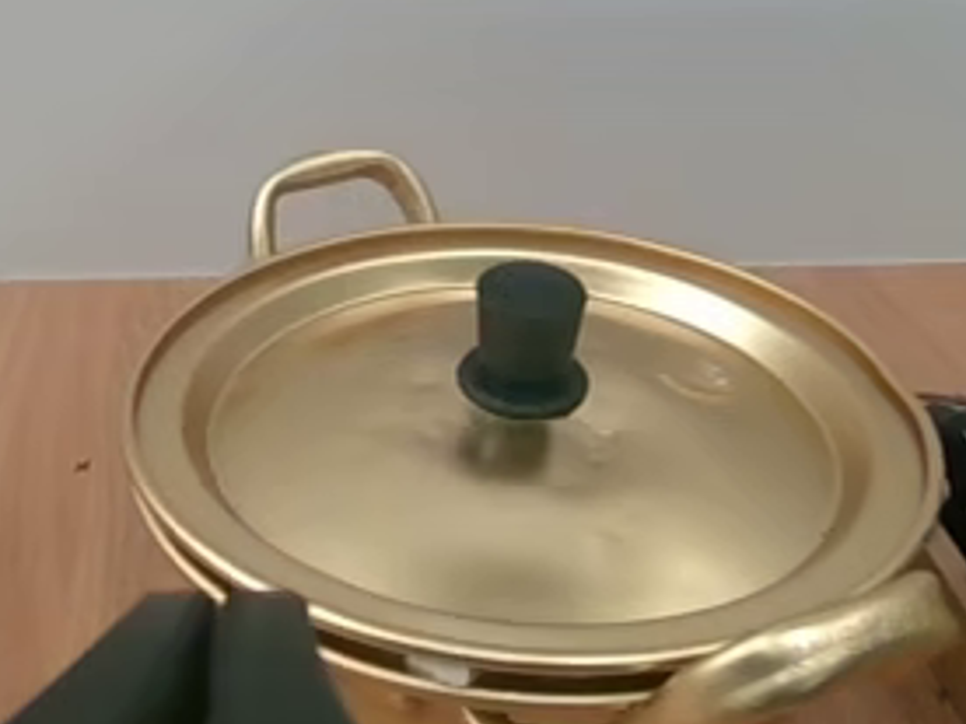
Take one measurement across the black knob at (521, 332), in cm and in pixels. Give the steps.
Physical size ≈ 3.4 cm
Opposite edges: (521, 260), (521, 421)
Size in pixels = 421 - 260 = 161 px
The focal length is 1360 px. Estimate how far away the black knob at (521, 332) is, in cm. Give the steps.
Depth = focal length × physical size / size in pixels = 1360 × 3.4 / 161 = 28.7 cm
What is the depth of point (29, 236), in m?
0.487
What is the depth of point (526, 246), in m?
0.360
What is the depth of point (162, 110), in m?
0.467
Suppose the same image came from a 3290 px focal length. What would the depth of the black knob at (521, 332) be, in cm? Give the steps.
Depth = focal length × physical size / size in pixels = 3290 × 3.4 / 161 = 69.5 cm
